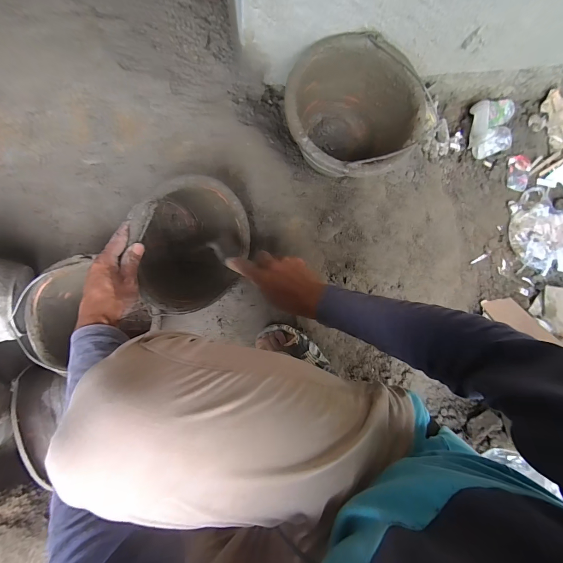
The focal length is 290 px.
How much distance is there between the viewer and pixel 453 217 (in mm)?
814

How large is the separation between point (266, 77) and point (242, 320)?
1.741ft

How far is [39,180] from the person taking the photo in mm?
633

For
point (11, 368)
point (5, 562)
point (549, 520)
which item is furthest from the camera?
point (11, 368)

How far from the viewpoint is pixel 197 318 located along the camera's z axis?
0.75 metres

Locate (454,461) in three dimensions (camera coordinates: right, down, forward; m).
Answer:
(0.178, 0.186, 0.294)

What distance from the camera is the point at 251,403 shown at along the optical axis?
23.3cm

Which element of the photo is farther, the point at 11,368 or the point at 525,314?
the point at 525,314

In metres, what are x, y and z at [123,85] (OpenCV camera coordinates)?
(-0.302, -0.374, 0.546)

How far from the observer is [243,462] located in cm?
21.9

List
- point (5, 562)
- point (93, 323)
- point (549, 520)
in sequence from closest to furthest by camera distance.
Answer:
point (549, 520) < point (93, 323) < point (5, 562)

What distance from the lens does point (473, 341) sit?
0.30m

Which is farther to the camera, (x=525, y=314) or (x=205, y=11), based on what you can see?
(x=525, y=314)

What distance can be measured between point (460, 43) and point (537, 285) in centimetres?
70.8

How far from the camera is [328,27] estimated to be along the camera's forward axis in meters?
0.49

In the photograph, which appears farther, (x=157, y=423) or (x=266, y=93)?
(x=266, y=93)

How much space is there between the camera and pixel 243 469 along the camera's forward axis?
0.719 feet

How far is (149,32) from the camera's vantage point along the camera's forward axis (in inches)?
22.18

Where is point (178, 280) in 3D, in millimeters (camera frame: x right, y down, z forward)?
(-244, -2, 674)

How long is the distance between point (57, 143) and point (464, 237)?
1040 millimetres

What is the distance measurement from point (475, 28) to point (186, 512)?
85.8 cm

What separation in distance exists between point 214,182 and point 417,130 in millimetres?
390

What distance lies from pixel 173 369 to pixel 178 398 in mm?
23
